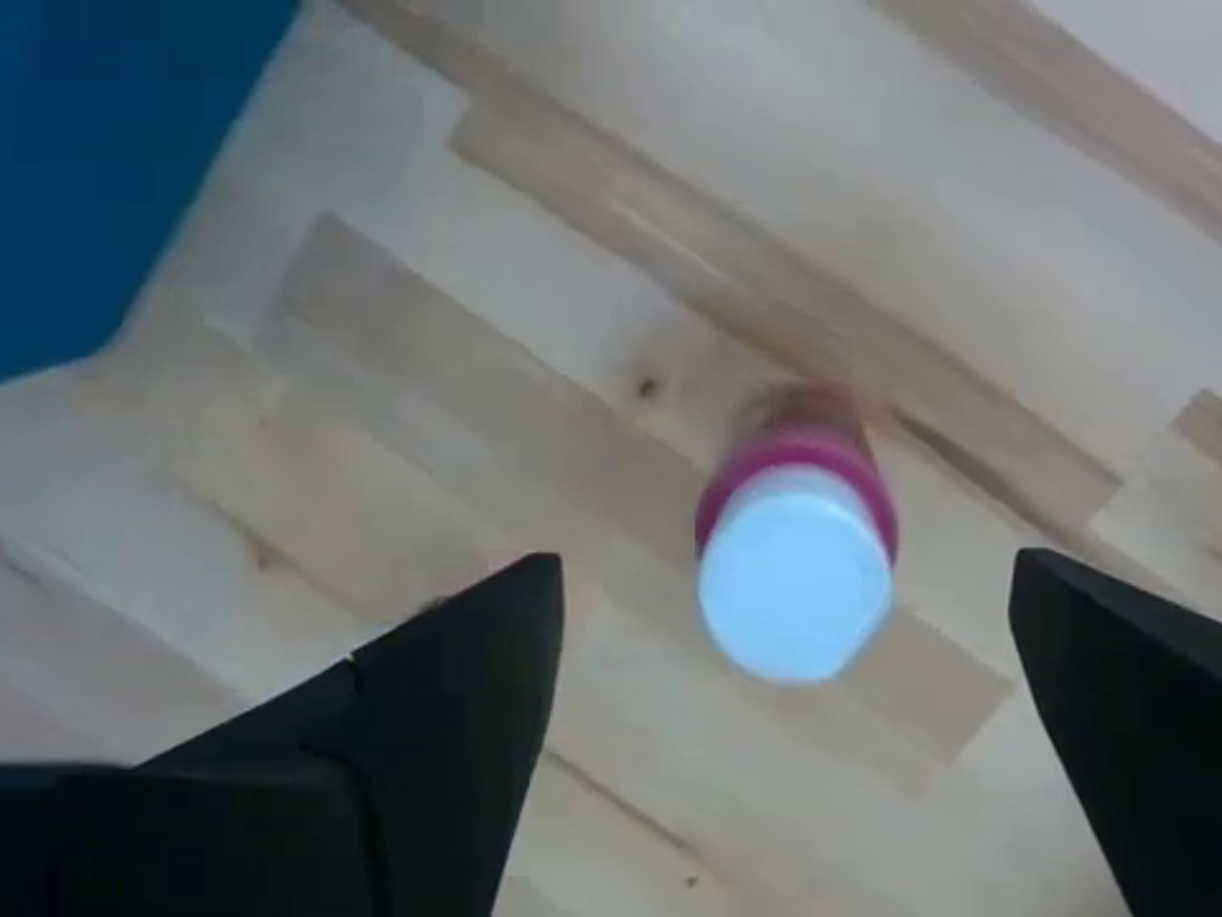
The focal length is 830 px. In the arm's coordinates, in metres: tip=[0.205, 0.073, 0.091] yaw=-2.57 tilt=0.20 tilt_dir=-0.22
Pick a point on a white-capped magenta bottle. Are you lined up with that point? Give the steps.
White-capped magenta bottle: pixel (798, 533)
Where the gripper would land: (809, 586)
Offset right in the picture ≈ -0.002 m
Offset up in the picture ≈ 0.007 m
Picture right, in the arm's axes = (cos(yaw), sin(yaw)) = (cos(-2.57), sin(-2.57)) = (-0.841, -0.541)
Picture up, in the arm's axes = (-sin(yaw), cos(yaw)) = (0.541, -0.841)
Move = offset right · picture right + offset up · picture up = -0.002 · (-0.841, -0.541) + 0.007 · (0.541, -0.841) = (0.005, -0.005) m
New position = tip + move = (0.205, 0.073) + (0.005, -0.005) = (0.210, 0.068) m
Distance to move = √(0.005² + (-0.005)²) = 0.007 m
Lined up (within 0.02 m)? 0.007 < 0.02, so yes
